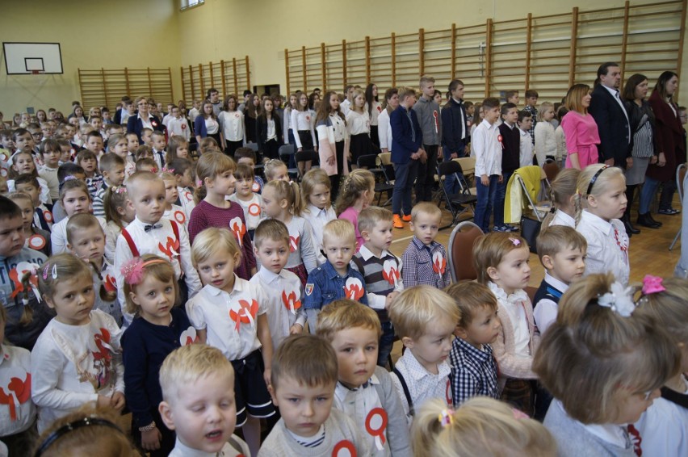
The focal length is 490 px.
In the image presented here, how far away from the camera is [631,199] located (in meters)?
6.05

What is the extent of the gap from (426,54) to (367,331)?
31.7ft

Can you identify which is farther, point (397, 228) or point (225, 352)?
point (397, 228)

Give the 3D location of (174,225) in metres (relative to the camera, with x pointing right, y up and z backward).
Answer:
(-0.98, 0.02, -2.85)

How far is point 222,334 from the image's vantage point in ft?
7.24

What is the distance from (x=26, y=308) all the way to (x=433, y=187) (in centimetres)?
653

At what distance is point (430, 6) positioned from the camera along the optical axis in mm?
10039

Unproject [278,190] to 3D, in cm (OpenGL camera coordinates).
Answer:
(-42, 24, -316)

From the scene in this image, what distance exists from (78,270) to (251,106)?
8600 mm

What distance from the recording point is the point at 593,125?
520cm

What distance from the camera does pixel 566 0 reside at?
807 cm

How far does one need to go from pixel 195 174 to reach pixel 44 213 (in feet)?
4.22

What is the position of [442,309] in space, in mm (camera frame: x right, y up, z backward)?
(367, -303, -1850)

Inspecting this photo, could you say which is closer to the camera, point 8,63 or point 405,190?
point 405,190

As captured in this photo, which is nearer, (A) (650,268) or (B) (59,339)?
(B) (59,339)

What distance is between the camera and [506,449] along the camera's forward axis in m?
1.01

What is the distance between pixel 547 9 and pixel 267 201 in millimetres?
7343

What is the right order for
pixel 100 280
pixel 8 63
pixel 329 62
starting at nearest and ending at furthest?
pixel 100 280
pixel 329 62
pixel 8 63

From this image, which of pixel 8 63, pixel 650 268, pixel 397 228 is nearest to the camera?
pixel 650 268

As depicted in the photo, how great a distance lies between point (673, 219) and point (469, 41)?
5.08 m

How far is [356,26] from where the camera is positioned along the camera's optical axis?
38.6 feet

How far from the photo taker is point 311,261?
316cm

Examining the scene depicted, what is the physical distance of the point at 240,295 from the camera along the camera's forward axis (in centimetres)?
229
